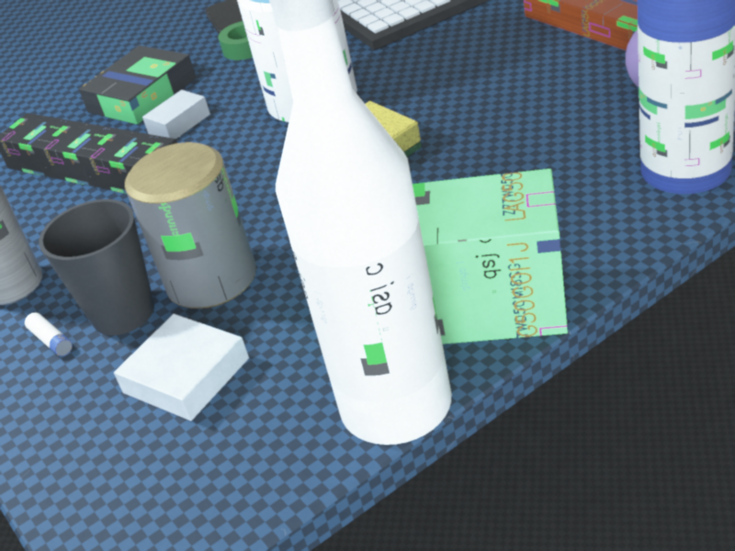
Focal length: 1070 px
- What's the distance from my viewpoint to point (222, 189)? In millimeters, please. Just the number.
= 785
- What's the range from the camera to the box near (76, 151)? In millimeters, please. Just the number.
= 982
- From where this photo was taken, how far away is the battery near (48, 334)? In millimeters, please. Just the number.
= 819
